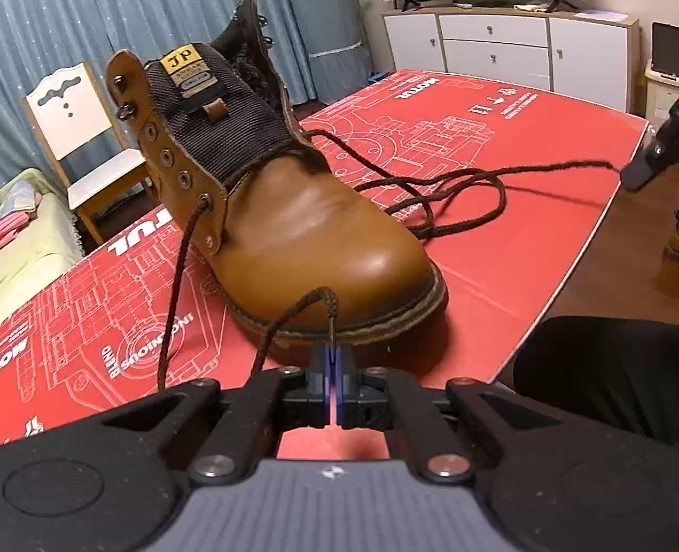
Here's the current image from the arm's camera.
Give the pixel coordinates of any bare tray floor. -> I don't see any bare tray floor in this image.
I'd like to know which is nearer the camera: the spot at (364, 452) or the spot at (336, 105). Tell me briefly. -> The spot at (364, 452), by the look of it.
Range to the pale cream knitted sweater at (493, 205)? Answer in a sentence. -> The camera can't see the pale cream knitted sweater from here.
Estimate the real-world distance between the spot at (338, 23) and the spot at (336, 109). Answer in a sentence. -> That's roughly 2193 millimetres.
